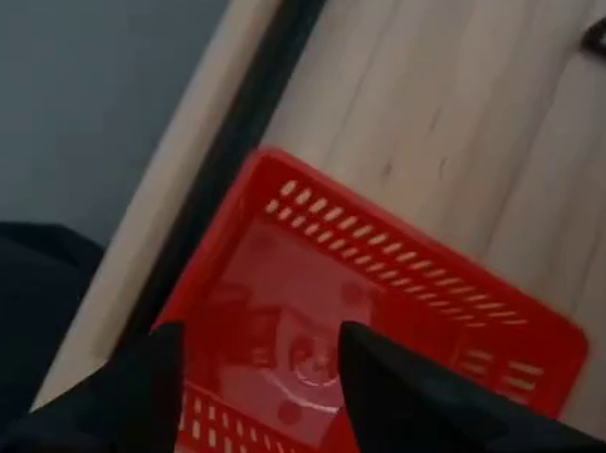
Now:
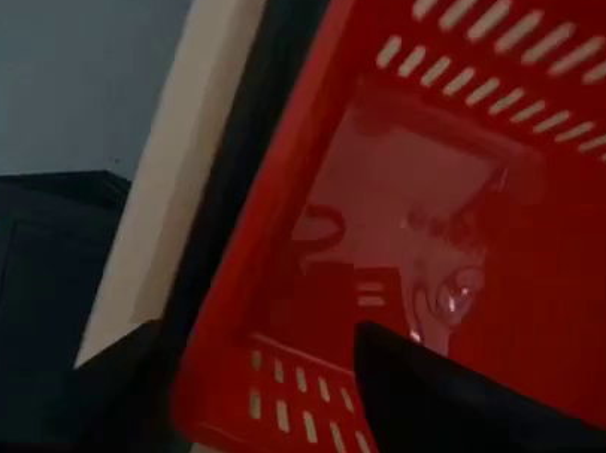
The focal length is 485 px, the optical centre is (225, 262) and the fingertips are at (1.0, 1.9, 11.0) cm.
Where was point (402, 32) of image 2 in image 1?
[277, 198]
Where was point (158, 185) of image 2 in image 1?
[126, 253]
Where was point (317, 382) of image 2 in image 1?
[221, 414]
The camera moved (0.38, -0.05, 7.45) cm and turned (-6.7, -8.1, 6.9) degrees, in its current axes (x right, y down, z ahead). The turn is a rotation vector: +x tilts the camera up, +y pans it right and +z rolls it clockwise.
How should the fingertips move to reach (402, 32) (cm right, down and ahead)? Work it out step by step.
Same point in image 1: (277, 198)
Lens distortion: small
Corrected for the turn = (277, 198) rotated by (6.7, 8.1, -6.9) degrees = (338, 126)
Disparity in y = 126 - 32 = 94 px
Pixels from centre = 126 - 262 = -136 px
Depth = (focal length * move down - pixels from centre * move ahead) / disparity = (485 * (-0.05) - (-136) * 7.45) / 94 = (-24.25 - (-1013.2)) / 94 = 988.95 / 94 = 10.5 cm
Right of the camera = (x - centre x) * depth / focal length = (402 - 225) * 10.5 / 485 = 3.8 cm
Down from the camera = (y - centre y) * depth / focal length = (32 - 262) * 10.5 / 485 = -5.0 cm
Offset = (right, down, depth) - fingertips = (3.8, -5.0, 10.5) - (1.0, 1.9, 11.0) = (2.8, -6.9, -0.5) cm
Would the fingertips close on that exact spot? no
